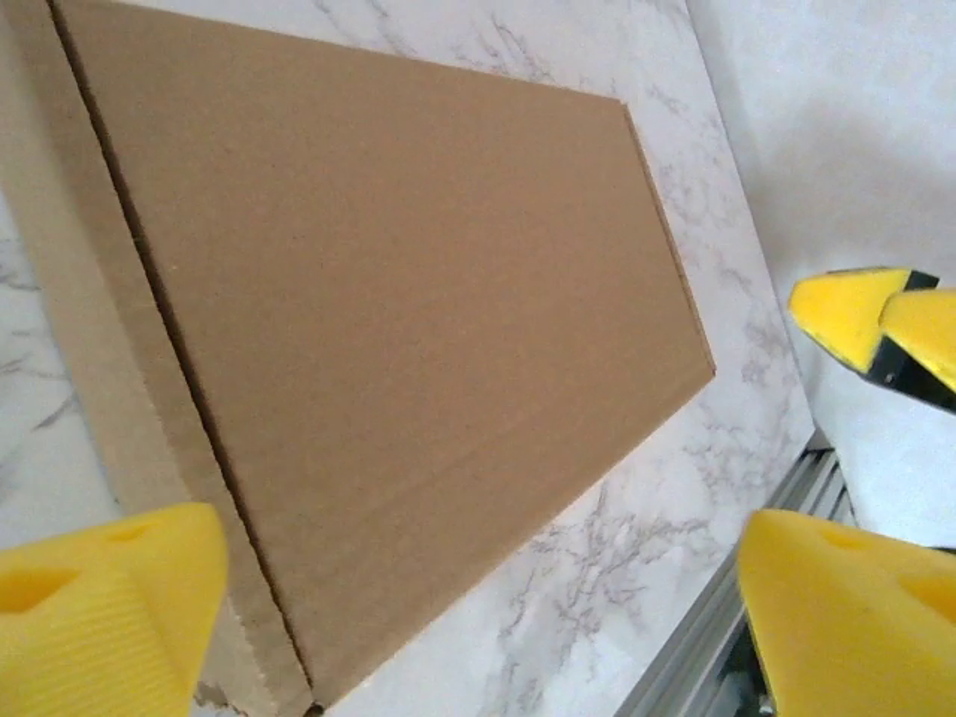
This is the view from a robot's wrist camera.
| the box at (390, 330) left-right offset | Left: 2.6 cm. |
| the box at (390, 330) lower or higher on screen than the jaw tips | Higher. |
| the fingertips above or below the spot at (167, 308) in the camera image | Below. |
